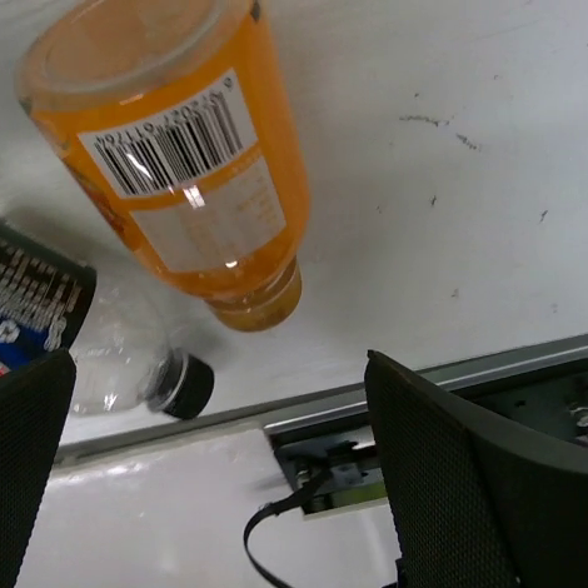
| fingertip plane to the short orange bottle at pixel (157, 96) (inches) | 0.5 |
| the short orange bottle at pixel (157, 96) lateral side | left |
